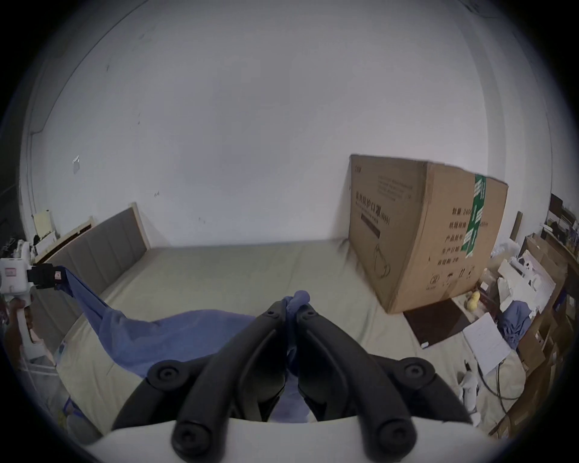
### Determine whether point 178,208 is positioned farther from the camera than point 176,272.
Yes.

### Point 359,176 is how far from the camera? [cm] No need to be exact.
78 cm.

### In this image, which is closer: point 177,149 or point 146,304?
Point 146,304.

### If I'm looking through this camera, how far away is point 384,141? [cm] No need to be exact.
80 cm.

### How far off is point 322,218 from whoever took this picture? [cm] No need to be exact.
101 cm.

